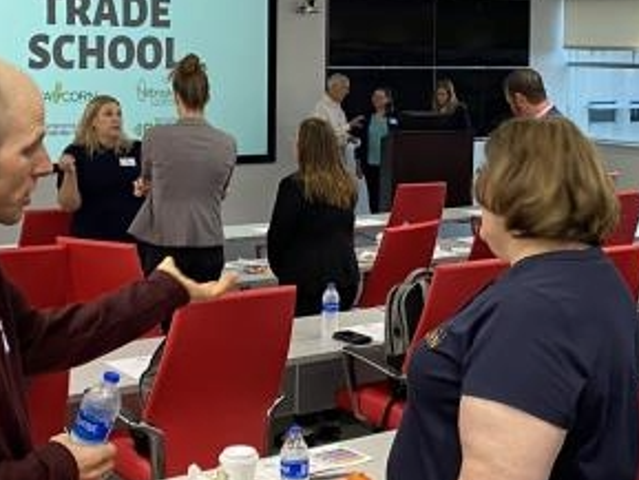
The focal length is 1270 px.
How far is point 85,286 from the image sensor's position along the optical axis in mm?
5133

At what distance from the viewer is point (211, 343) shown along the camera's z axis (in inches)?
158

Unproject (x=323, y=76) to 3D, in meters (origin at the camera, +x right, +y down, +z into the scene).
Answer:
(0.05, -1.72, 13.32)

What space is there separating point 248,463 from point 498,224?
45.5 inches

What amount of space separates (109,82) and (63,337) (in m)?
9.38

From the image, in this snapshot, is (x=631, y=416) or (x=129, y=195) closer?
(x=631, y=416)

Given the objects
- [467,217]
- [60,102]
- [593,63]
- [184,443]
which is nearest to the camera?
[184,443]

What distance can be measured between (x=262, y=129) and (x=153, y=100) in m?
1.43

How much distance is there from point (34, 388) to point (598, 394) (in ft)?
8.44

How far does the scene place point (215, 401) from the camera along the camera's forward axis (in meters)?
4.13

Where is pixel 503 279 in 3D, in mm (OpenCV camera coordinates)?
(305, 66, 2096)

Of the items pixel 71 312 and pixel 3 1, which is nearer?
pixel 71 312

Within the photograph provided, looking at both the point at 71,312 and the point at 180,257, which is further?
the point at 180,257

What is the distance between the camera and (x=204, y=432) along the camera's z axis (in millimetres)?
4150

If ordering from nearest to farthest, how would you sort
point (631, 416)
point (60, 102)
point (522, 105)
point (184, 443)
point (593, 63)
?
point (631, 416) < point (184, 443) < point (522, 105) < point (60, 102) < point (593, 63)

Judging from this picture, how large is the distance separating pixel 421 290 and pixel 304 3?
9.01m

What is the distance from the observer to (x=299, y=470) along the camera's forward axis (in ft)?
10.0

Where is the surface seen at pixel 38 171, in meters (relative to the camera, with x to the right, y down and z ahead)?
(-0.41, -0.10, 1.91)

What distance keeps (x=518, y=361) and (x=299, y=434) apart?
3.90 feet

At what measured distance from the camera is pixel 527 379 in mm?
1951

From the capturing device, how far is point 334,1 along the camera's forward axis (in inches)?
531

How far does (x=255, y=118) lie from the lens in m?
12.7

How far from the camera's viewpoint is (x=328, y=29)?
44.1 feet
